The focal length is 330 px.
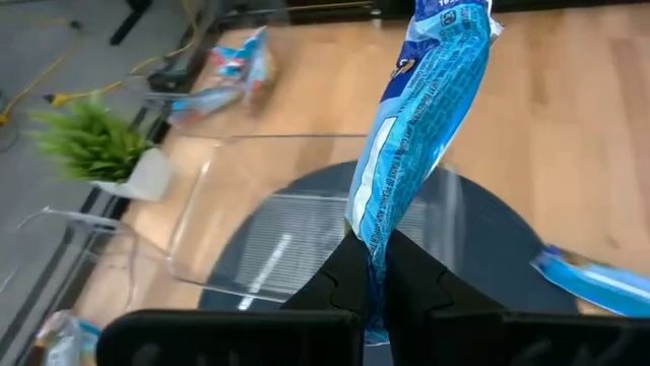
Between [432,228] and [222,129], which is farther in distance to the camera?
[222,129]

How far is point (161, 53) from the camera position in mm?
2255

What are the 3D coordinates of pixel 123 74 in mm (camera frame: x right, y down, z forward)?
(-1408, -771, 2243)

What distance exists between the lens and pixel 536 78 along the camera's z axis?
16.51 inches

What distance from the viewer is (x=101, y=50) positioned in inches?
98.27

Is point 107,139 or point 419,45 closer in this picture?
point 419,45

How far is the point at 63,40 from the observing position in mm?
2728

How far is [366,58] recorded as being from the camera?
513mm

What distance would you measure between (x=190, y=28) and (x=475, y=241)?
256.8cm

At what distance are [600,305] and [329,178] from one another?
0.963 ft

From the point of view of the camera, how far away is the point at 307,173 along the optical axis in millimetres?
433

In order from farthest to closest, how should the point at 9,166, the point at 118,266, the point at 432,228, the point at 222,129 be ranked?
the point at 9,166
the point at 222,129
the point at 118,266
the point at 432,228

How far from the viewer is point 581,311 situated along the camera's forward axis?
0.29m

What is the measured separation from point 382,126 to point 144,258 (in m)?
0.43

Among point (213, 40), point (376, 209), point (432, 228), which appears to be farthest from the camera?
point (213, 40)

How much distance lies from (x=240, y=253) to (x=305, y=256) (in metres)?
0.08

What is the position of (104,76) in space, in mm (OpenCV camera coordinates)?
(-1580, -775, 2297)

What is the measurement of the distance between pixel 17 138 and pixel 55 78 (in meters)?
0.56

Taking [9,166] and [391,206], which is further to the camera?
[9,166]

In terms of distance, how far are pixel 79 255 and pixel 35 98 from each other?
8.970 ft

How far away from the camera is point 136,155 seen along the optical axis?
0.41m

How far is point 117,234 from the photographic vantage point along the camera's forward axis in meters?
0.46

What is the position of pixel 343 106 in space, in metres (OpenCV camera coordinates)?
(0.023, -0.116, 0.476)
